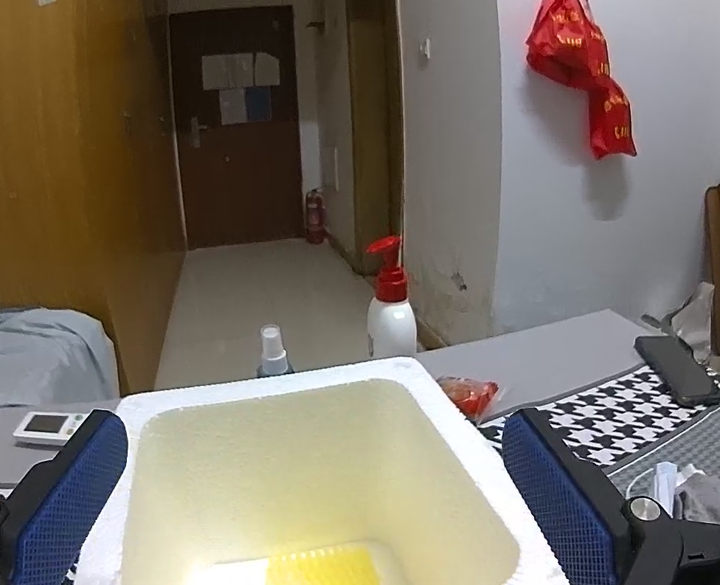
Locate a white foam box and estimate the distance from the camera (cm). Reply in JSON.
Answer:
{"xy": [465, 468], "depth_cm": 18.0}

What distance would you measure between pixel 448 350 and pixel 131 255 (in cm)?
152.4

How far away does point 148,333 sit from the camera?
6.049ft

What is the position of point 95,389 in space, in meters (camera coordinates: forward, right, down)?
(1.134, -0.757, 0.288)

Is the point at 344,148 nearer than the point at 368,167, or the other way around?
the point at 368,167

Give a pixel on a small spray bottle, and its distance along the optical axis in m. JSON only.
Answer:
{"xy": [274, 353], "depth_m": 0.385}

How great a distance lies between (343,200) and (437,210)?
1.452 m

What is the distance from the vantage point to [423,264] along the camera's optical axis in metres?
2.075

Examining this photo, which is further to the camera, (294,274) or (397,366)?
(294,274)

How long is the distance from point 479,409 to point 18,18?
4.921 feet

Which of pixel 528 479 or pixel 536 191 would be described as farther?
pixel 536 191

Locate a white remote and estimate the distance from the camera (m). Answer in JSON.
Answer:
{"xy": [49, 425], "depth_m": 0.400}

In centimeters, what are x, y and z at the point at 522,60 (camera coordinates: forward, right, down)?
(126.1, 54.1, -73.3)

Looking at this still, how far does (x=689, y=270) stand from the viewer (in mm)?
1875

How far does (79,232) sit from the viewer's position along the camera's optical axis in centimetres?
116.6

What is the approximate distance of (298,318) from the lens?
247.1 centimetres

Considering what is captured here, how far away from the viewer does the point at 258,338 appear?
2266 millimetres

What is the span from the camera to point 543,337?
619mm

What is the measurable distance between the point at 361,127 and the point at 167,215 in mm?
1385

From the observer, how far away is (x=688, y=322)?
169.6 centimetres
